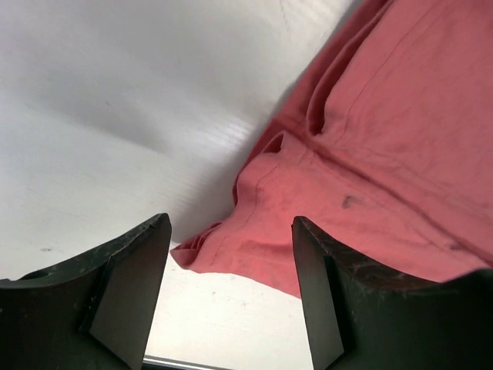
Give me the range from the camera to the fabric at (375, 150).
[A] 0.184 metres
[B] 0.310 metres
=> A
How far across, left or right, is the fabric from the jaws?
[A] 0.087 metres to the right
[B] 0.087 metres to the left
=> A
